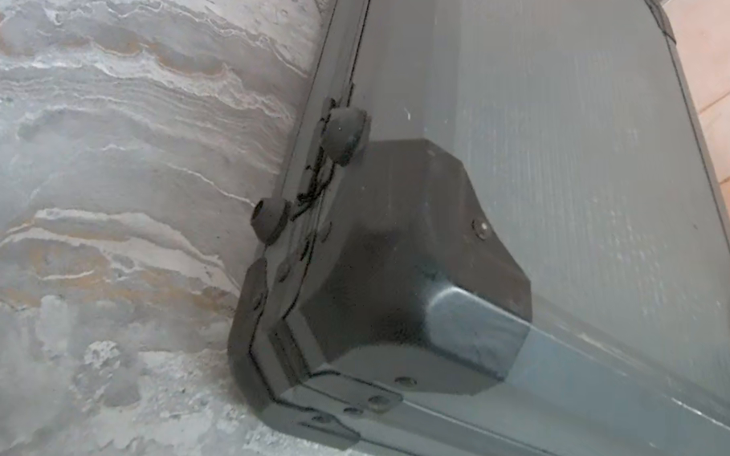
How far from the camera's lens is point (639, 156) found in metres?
0.222

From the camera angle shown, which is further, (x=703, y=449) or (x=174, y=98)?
(x=174, y=98)

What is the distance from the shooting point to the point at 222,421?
0.607 ft

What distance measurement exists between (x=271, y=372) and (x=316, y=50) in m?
0.181

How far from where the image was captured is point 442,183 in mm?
134

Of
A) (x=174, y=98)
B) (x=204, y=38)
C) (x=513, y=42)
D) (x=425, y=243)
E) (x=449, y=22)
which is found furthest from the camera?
(x=204, y=38)

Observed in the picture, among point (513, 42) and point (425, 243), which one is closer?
point (425, 243)

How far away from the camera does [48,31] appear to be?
21.5 centimetres

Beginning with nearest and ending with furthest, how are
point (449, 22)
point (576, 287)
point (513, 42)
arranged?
point (576, 287) → point (449, 22) → point (513, 42)

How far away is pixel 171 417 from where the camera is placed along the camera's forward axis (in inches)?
7.00

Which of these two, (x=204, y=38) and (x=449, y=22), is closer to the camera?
(x=449, y=22)

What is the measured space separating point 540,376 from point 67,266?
146mm

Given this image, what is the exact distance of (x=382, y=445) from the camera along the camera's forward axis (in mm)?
184

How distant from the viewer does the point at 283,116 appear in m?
0.258

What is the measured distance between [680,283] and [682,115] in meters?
0.136

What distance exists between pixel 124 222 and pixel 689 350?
199 millimetres

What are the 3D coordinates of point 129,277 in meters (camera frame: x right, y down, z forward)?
(-0.075, 0.015, 0.190)

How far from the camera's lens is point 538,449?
0.167 meters

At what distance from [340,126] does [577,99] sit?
0.367 ft

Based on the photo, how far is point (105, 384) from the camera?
0.568 feet

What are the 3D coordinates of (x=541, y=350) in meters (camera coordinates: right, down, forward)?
(0.045, 0.029, 0.132)

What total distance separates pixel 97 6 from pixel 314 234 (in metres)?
0.144

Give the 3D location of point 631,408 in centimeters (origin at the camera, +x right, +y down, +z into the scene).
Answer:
(7.9, 5.0, 14.9)
